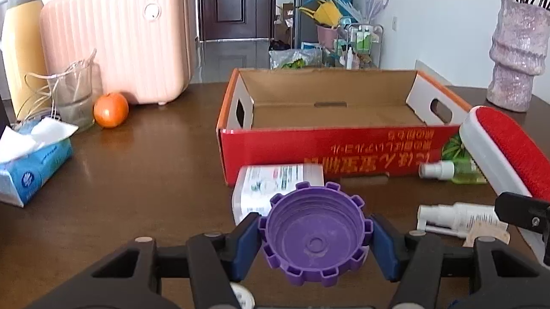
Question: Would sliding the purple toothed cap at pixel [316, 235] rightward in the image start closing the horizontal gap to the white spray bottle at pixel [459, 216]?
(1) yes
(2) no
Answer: 1

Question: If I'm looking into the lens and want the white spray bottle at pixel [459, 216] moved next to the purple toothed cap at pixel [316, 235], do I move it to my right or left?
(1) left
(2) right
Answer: 2

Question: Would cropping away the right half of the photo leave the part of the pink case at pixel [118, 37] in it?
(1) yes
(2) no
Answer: 1

